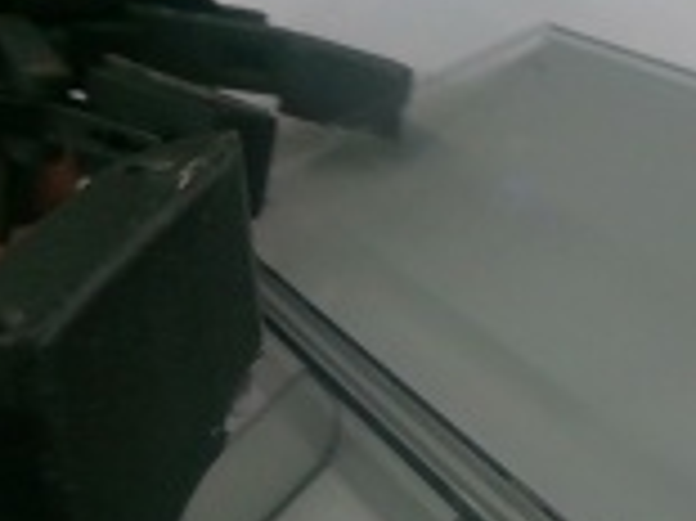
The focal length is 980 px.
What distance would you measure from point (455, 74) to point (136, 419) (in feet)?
0.804

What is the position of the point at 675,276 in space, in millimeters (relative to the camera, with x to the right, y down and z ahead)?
(75, 4, 216)

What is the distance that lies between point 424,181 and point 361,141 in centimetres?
3.5

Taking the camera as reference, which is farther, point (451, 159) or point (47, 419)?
point (451, 159)

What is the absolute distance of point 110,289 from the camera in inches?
3.05

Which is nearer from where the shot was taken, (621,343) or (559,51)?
(621,343)

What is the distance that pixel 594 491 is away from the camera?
193 millimetres

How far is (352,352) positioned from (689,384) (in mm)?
70

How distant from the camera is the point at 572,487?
0.196 m

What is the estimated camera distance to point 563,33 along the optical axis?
294 mm

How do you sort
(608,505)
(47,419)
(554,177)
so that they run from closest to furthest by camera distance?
(47,419) → (608,505) → (554,177)

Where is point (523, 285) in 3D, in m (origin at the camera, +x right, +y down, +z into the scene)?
(0.043, 0.006, 0.237)

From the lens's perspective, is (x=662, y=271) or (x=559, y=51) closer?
(x=662, y=271)

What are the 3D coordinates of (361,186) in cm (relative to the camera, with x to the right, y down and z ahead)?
(0.5, -2.2, 29.5)

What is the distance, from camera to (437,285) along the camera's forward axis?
0.252 metres

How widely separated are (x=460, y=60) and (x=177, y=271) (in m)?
0.242

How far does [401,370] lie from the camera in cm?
24.0

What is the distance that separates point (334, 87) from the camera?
0.955 ft

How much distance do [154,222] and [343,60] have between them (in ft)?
0.689

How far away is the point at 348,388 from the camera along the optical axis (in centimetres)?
18.1

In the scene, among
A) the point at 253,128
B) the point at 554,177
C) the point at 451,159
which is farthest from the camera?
the point at 451,159

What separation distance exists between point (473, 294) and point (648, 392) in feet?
0.189

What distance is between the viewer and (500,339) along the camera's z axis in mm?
230
